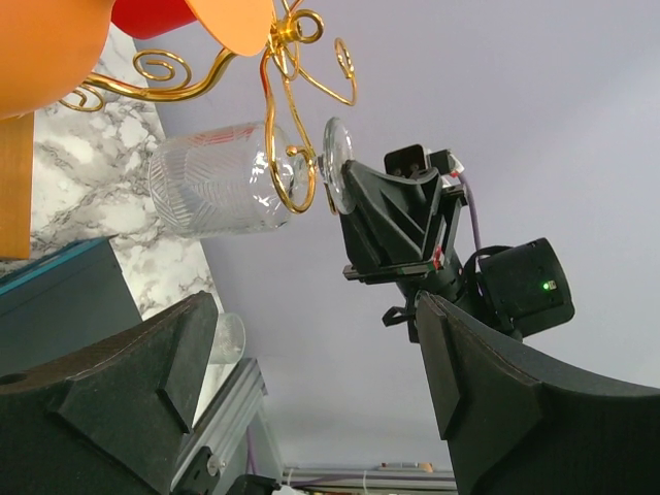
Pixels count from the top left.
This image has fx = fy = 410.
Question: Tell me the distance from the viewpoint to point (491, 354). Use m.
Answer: Close to 0.088 meters.

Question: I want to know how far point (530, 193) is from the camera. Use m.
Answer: I'd say 0.579 meters.

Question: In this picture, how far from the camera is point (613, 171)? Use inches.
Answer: Roughly 21.4 inches from the viewpoint.

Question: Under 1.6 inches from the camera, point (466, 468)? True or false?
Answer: False

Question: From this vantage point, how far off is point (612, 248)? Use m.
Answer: Around 0.582 meters.

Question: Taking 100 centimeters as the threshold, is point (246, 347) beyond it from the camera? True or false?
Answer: False

